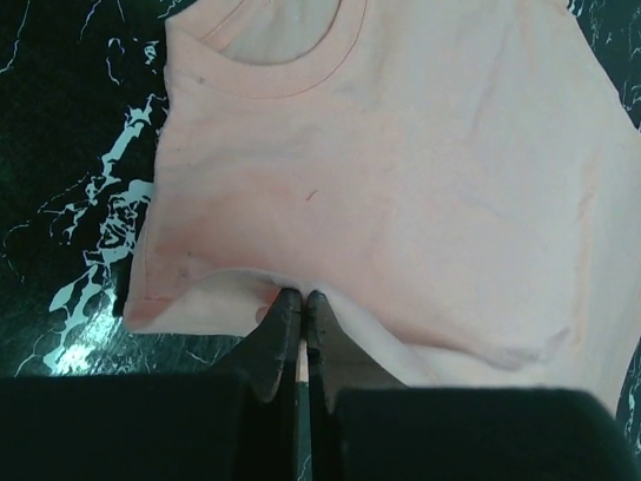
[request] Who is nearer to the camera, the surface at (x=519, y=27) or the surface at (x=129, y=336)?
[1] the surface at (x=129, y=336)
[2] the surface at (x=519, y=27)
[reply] [1] the surface at (x=129, y=336)
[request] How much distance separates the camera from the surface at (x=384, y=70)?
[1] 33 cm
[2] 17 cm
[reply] [1] 33 cm
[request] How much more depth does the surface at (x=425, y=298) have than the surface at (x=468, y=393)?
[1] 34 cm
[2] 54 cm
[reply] [1] 34 cm
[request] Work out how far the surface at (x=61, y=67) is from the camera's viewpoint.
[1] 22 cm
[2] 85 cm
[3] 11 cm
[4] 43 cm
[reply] [1] 22 cm
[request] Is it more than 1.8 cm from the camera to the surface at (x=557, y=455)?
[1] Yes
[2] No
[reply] [1] Yes
